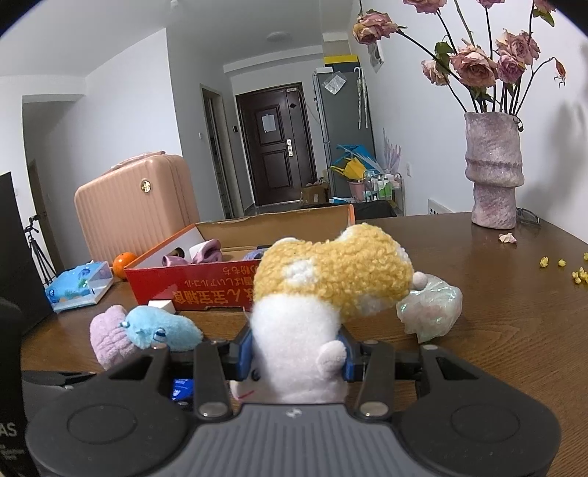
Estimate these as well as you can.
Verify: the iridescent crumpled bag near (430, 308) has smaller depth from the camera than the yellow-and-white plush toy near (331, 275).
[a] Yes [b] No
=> [b]
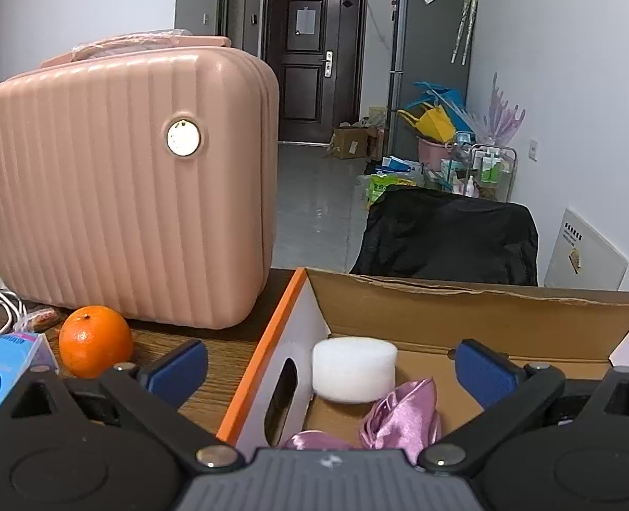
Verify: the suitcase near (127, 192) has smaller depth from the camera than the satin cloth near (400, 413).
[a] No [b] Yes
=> [a]
